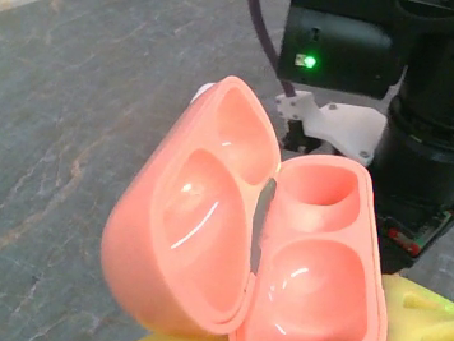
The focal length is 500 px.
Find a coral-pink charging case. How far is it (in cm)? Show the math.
Pixel: (304, 322)
Edge pixels: (143, 168), (384, 338)
Size in pixels = √((384 − 143)² + (338 − 168)²) = 295 px
Real size ≈ 4.2 cm
Depth = focal length × real size ÷ size in pixels = 500 × 4.2 ÷ 295 = 7.1 cm
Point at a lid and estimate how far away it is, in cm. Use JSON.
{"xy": [176, 239], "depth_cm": 7.1}
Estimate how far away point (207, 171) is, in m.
0.08
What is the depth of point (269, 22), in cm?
60.6
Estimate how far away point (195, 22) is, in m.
0.59
